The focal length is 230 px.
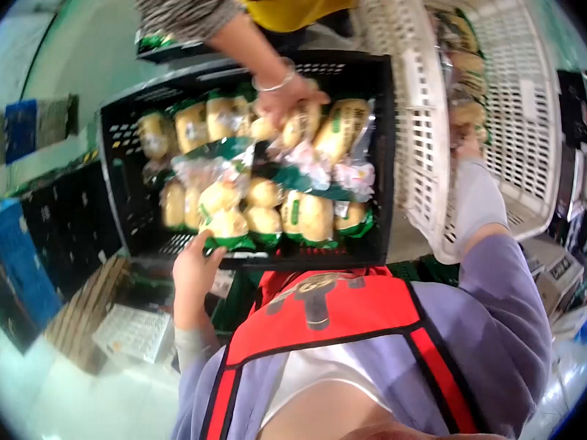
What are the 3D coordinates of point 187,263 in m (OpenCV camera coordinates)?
(-0.184, 0.076, 0.360)

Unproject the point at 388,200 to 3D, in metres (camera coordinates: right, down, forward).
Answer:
(0.169, -0.034, 0.375)

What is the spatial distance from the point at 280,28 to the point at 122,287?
6.077 ft

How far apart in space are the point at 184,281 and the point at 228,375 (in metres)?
0.199

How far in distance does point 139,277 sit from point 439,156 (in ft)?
5.840

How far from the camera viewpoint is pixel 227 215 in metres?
0.421

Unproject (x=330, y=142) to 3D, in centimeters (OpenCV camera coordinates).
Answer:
(6.7, -14.0, 38.8)

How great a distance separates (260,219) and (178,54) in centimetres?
99.8

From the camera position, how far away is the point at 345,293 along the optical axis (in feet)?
0.824

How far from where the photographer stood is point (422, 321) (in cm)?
18.5

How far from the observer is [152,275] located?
53.46 inches

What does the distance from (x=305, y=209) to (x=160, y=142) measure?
0.386m

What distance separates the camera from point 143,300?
3.934ft

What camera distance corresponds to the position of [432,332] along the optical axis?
0.558ft

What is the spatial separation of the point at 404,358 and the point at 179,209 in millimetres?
561

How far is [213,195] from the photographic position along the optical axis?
1.385 feet

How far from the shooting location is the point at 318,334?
0.208 meters

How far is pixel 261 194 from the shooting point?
43.7 centimetres
